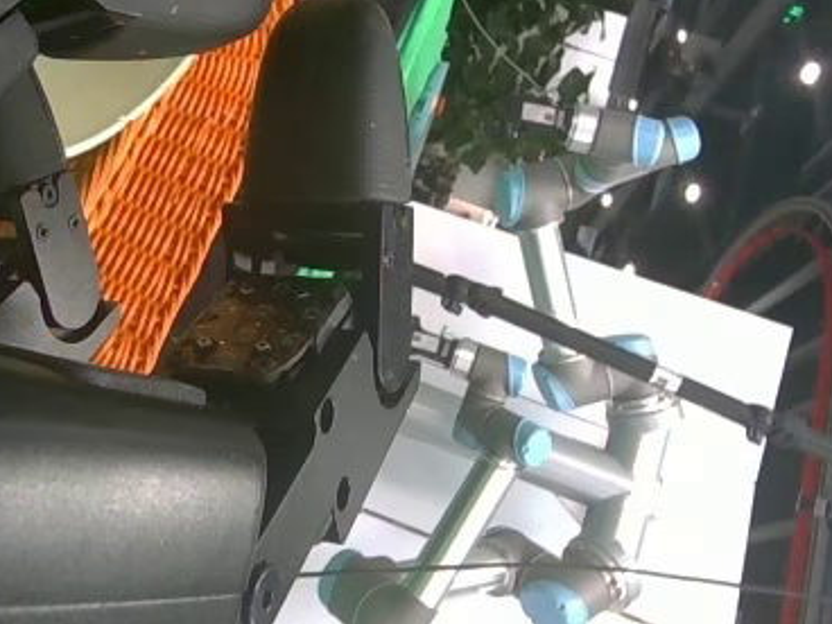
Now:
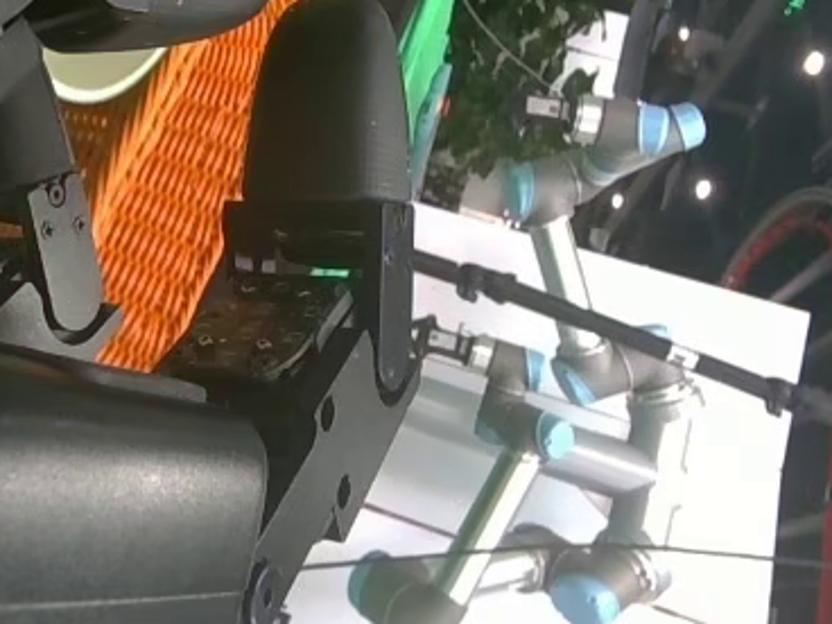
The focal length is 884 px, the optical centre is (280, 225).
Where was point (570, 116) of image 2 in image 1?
[566, 124]
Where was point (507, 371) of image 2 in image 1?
[488, 376]
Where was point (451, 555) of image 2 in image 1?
[424, 556]
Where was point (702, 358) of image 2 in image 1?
[684, 381]
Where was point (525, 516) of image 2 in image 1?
[500, 520]
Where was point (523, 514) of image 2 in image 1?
[498, 518]
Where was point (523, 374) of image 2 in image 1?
[504, 379]
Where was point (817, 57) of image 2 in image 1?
[813, 67]
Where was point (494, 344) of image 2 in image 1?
[476, 348]
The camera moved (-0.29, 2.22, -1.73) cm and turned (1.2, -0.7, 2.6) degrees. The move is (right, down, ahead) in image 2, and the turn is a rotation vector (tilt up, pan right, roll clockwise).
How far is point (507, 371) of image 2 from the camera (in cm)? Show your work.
In image 1: (488, 376)
Lens distortion: small
Without the rotation = (488, 376) rotated by (-1.2, 0.7, -2.6) degrees = (507, 386)
Shift in y = 386 - 371 = 15 px
Pixels from centre = 386 - 225 = 161 px
Depth = (focal length * move down - pixels from centre * move ahead) / shift = (884 * 2.22 - 161 * (-1.73)) / 15 = (1962.48 - (-278.53)) / 15 = 2241.01 / 15 = 149.4 cm
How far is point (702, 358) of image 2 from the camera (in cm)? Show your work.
In image 1: (684, 381)
Lens distortion: small
Without the rotation = (684, 381) rotated by (-1.2, 0.7, -2.6) degrees = (706, 382)
Shift in y = 382 - 358 = 24 px
Pixels from centre = 382 - 225 = 157 px
Depth = (focal length * move down - pixels from centre * move ahead) / shift = (884 * 2.22 - 157 * (-1.73)) / 24 = (1962.48 - (-271.61)) / 24 = 2234.09 / 24 = 93.1 cm
